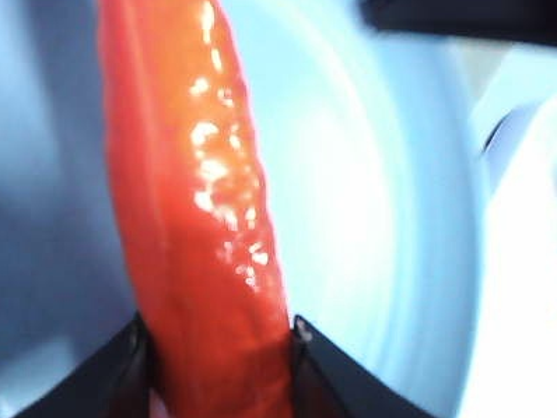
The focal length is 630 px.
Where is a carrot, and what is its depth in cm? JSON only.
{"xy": [184, 160], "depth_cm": 11.0}
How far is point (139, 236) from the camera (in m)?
0.116
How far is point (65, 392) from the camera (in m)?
0.097
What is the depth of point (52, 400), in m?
0.094
